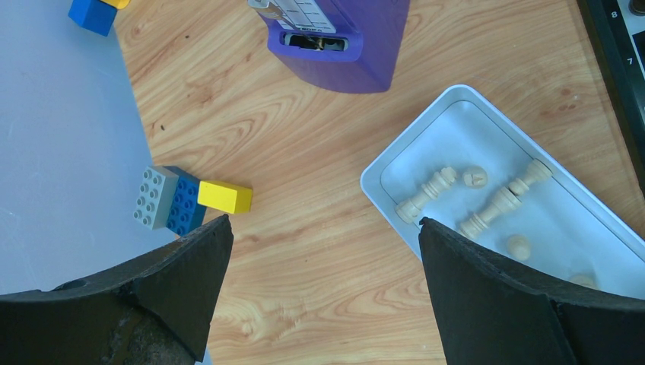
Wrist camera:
**Is the tray at (462,134) right of the gripper or left of it?**
Right

**How far should you strafe to line up with the pale pawn at (504,203)? In cm, please.**
Right by 12.8 centimeters

**How far is the tray at (462,134) in front of your fingers, counting only the gripper's forward direction? In cm, please.**
11.4 centimeters

**Give me the range from the camera to the pale pawn at (504,203). In cm, please.**
23.5 centimeters

